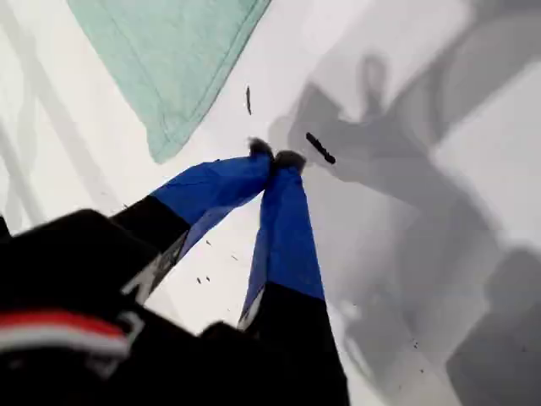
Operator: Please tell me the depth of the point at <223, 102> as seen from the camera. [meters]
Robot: The point at <223, 102> sits about 0.228 meters away.
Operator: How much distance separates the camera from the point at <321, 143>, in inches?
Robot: Looks like 7.6 inches.
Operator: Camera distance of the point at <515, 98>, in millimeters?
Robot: Estimated at 139 millimeters.
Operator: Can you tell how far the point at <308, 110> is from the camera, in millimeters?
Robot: That's 193 millimeters.
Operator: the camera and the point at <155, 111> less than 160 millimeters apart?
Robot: Nope
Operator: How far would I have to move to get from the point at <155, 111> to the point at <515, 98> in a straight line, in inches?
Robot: My estimate is 8.0 inches.
